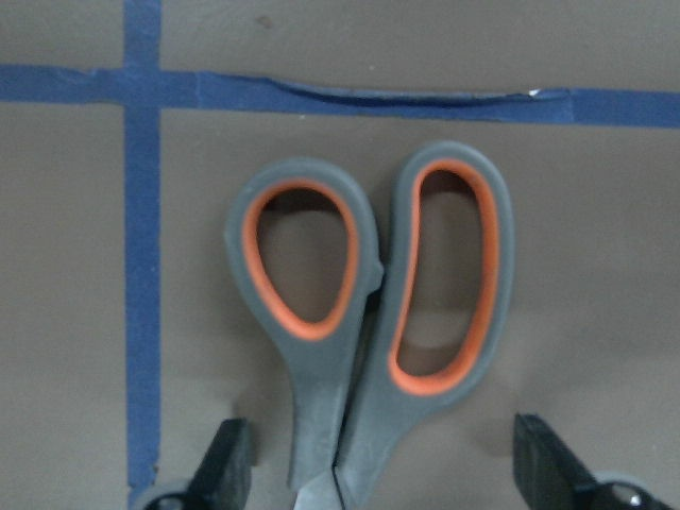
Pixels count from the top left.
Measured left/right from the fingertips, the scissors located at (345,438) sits 1.1 centimetres to the left.
